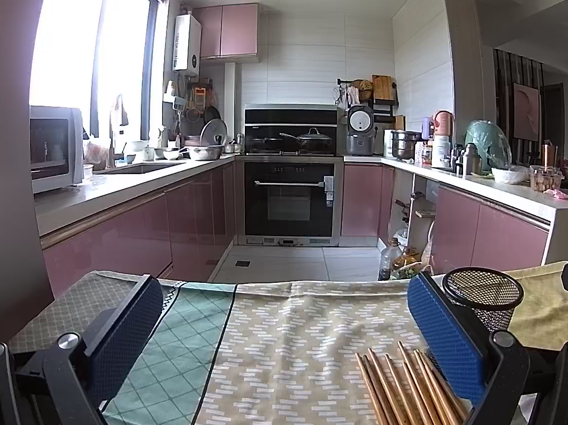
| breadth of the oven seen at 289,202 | 888 millimeters |
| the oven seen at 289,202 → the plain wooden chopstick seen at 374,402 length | 2341 millimeters |
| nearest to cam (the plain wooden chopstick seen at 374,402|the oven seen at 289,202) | The plain wooden chopstick |
